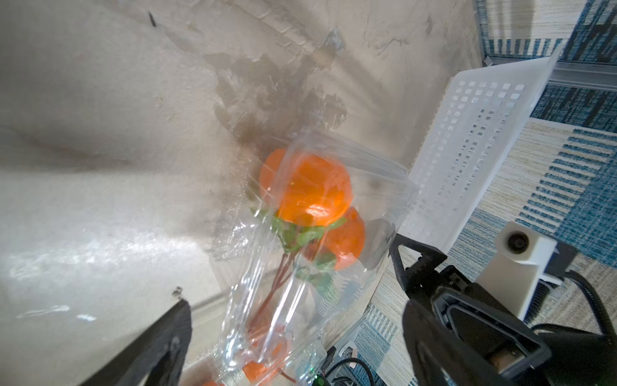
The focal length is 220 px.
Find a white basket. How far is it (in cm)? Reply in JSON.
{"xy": [491, 97], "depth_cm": 30.2}
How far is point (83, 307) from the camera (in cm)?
11.6
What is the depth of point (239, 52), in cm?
11.7
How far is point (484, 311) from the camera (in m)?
0.17
